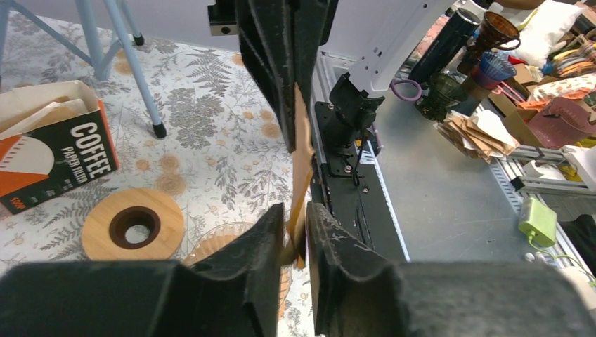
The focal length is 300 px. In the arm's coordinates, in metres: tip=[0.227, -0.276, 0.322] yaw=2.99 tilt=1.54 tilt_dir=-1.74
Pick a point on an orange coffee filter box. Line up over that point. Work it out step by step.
Orange coffee filter box: pixel (49, 154)
Spot straight below the gripper: (230, 329)
Gap right in the image ≈ -0.245 m
Gap up in the image ≈ 0.158 m
Image right, in the arm's axes = (cos(yaw), sin(yaw)) = (cos(2.99), sin(2.99)) = (-0.989, 0.151)
Image up, in the arm's axes = (-sin(yaw), cos(yaw)) = (-0.151, -0.989)
Move = gap right × image right + gap up × image up = -0.245 × (-0.989, 0.151) + 0.158 × (-0.151, -0.989) = (0.218, -0.193) m
New position = tip + move = (0.227, -0.276) + (0.218, -0.193) = (0.445, -0.469) m
Distance to move = √(0.218² + (-0.193)²) = 0.291 m
Lined up to begin with (within 0.02 m)? 0.291 ≥ 0.02, so no
